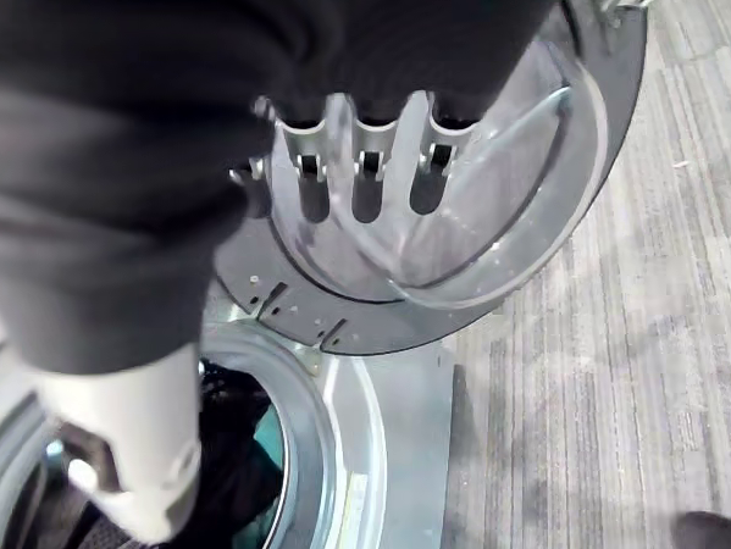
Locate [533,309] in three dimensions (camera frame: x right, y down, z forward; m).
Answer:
(0.332, 0.070, 0.752)

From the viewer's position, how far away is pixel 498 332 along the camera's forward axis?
0.763m

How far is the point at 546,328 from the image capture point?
71.9 cm

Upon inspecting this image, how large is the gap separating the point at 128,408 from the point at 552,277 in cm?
81.2

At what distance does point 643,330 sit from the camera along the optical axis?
63.6cm

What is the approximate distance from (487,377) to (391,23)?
73.9 cm

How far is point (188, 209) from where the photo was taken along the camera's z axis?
63mm

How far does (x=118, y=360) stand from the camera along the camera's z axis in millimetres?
70

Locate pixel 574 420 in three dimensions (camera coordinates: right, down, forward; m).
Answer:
(0.343, 0.241, 0.618)

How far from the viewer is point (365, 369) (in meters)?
0.481

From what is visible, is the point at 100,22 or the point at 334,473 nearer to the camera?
the point at 100,22

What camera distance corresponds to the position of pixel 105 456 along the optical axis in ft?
0.264

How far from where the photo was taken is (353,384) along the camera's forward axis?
468 millimetres

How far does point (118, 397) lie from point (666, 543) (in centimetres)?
70.4

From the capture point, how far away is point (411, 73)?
79 millimetres

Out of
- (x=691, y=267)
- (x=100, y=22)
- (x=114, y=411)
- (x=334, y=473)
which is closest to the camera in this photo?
(x=100, y=22)

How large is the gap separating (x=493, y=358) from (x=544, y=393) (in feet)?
0.366

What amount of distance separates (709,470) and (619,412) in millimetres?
123

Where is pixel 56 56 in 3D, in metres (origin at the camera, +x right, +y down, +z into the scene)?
(-0.036, -0.025, 0.046)

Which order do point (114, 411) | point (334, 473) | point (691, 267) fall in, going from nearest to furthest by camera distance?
point (114, 411) → point (334, 473) → point (691, 267)

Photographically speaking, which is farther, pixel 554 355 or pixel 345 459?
pixel 554 355

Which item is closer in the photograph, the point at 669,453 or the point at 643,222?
the point at 669,453
